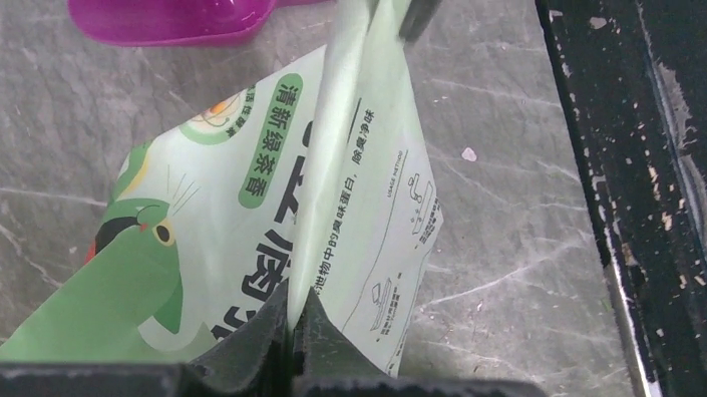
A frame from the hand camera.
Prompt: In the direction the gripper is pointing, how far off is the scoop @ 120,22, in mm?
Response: 176 millimetres

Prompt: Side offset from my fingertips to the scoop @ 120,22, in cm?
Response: Left by 10.9 centimetres

